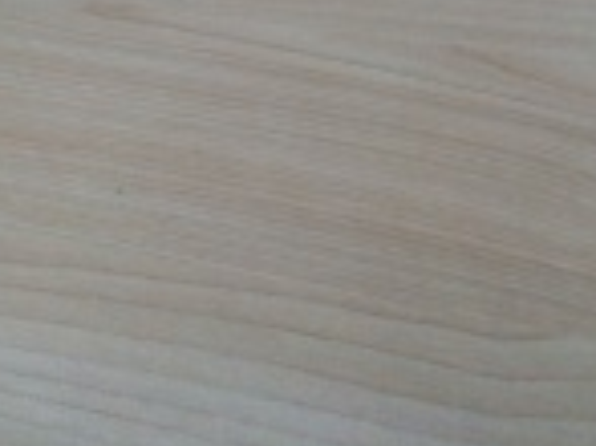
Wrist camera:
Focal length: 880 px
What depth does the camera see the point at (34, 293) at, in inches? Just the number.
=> 8.0
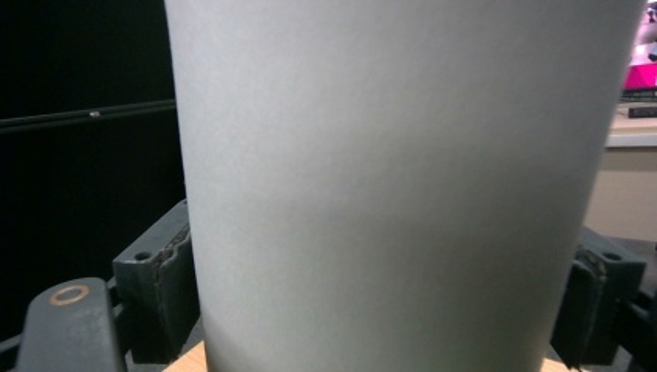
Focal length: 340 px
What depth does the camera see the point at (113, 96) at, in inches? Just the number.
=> 46.2
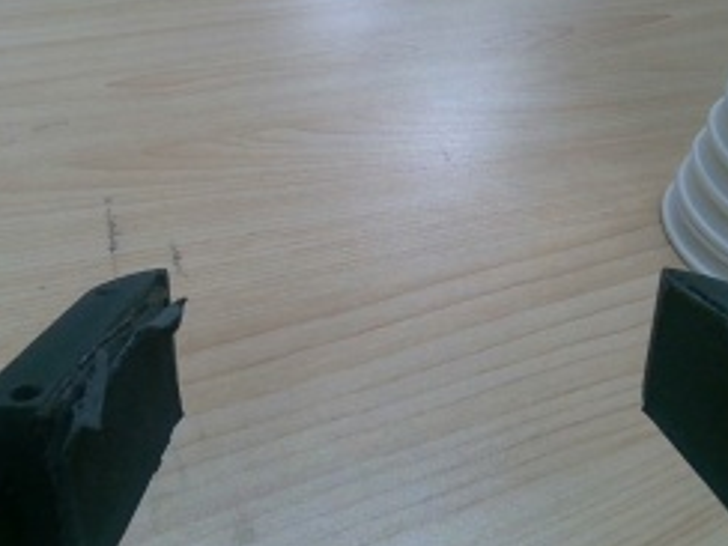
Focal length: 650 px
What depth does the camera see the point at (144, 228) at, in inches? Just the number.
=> 9.3
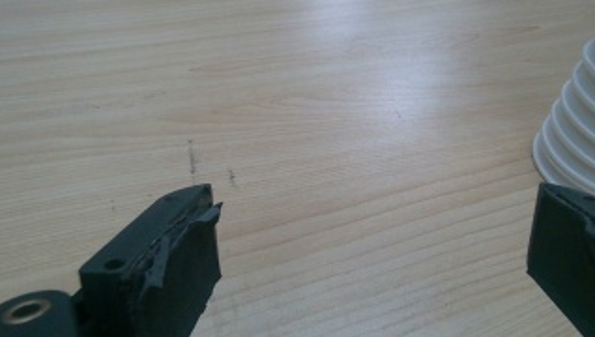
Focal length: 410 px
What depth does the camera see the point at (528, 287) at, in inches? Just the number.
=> 7.3
